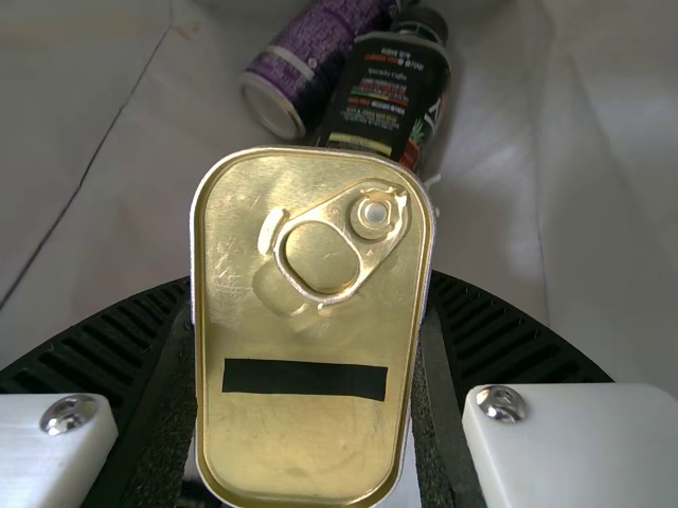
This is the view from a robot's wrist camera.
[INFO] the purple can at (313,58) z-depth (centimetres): 25.9
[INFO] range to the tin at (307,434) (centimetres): 10.1
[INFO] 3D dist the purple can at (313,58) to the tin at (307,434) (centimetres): 23.0
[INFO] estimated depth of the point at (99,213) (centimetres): 29.1
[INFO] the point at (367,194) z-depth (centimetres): 9.3
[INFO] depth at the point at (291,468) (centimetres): 10.2
